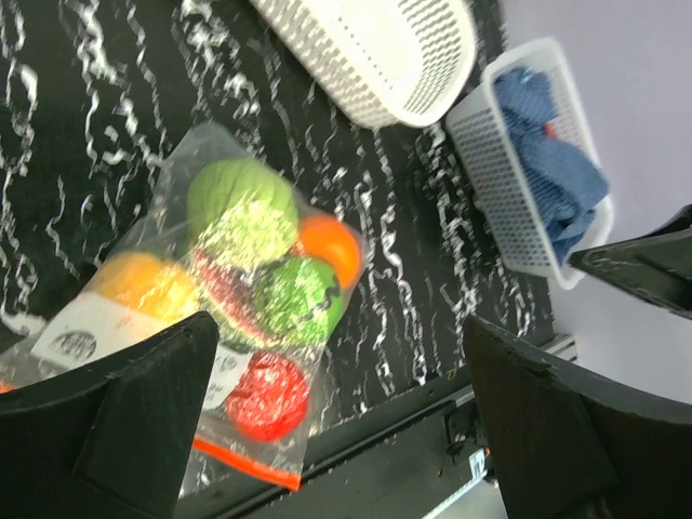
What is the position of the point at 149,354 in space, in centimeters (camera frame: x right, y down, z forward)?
(-4.7, 2.2, 10.0)

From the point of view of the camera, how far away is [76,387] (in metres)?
0.077

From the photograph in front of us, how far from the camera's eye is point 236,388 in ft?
1.125

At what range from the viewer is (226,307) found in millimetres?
342

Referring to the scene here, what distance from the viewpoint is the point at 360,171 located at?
0.534m

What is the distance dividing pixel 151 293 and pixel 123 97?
19.2 cm

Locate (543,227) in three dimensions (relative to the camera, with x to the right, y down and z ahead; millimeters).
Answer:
(275, -50, 589)

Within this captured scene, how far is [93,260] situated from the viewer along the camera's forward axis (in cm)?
34.5

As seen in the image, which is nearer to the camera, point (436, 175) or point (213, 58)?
point (213, 58)

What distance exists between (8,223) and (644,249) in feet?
1.579

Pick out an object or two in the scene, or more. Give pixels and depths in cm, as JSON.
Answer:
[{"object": "blue cloth", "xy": [551, 162], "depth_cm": 56.0}]

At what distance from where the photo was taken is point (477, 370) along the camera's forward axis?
129 millimetres

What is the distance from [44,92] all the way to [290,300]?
25.9 centimetres

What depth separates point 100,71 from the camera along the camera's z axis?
1.186ft

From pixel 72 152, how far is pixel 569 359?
86.4 centimetres

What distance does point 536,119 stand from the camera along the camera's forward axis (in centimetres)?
59.8

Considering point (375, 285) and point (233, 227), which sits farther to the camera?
point (375, 285)
